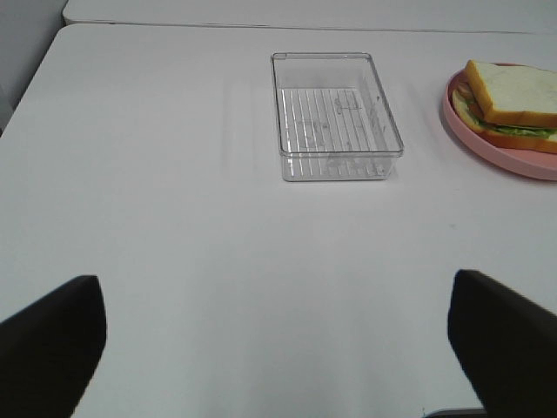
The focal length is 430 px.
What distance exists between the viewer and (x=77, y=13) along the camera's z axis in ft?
2.27

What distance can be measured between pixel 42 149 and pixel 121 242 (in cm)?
17.0

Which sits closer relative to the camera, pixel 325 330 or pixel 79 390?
pixel 79 390

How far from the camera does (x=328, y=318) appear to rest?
1.230 ft

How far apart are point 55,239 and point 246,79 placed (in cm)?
32.5

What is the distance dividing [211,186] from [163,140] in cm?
9.5

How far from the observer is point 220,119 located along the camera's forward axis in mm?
544

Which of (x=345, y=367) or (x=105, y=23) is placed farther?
(x=105, y=23)

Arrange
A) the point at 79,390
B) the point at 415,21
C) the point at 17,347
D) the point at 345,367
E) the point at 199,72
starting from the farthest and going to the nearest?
the point at 415,21 > the point at 199,72 > the point at 345,367 > the point at 79,390 > the point at 17,347

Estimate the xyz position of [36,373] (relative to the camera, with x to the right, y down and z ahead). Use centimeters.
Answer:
(-4.9, 3.7, 8.9)

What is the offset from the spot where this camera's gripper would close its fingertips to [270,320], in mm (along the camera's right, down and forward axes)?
(-5, 81, 250)

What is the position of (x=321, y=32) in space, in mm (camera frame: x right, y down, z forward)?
(73, -255, 699)

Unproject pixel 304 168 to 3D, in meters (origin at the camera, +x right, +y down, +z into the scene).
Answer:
(0.031, -0.024, 0.479)

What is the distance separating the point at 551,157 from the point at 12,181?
24.03 inches

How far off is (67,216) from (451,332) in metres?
0.41

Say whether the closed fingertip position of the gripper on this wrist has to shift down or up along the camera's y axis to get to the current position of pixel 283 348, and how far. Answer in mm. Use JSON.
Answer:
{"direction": "down", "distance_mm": 99}

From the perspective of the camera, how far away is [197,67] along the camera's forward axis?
615 millimetres

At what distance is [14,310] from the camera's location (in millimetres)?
365

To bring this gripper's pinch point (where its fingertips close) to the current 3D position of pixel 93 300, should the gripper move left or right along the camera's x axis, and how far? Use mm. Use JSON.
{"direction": "left", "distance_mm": 48}

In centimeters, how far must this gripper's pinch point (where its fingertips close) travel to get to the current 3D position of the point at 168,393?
25.5

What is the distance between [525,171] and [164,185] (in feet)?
1.33

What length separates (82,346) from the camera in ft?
0.35

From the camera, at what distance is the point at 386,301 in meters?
0.39

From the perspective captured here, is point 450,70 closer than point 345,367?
No

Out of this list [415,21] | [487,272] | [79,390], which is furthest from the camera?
[415,21]

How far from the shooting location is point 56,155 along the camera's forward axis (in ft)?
1.60

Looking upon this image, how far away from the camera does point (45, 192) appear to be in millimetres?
452
